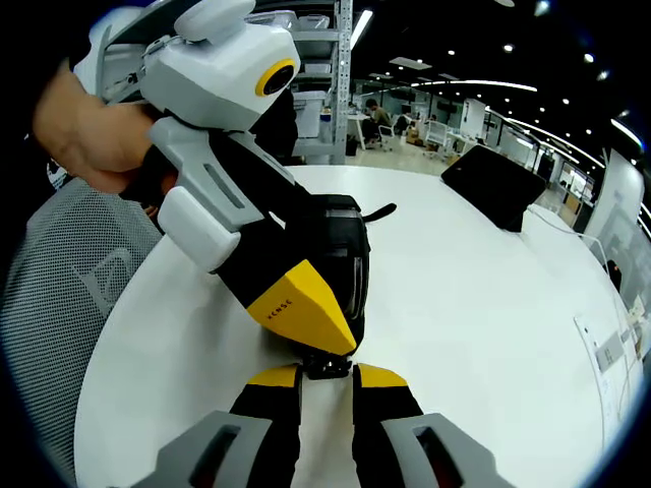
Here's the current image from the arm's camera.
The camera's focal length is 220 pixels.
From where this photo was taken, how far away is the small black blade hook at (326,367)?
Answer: I'd estimate 4.6 in.
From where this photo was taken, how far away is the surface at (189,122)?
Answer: I'd estimate 2.5 in.
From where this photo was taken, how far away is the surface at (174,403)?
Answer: I'd estimate 3.8 in.
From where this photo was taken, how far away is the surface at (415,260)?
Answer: I'd estimate 8.6 in.
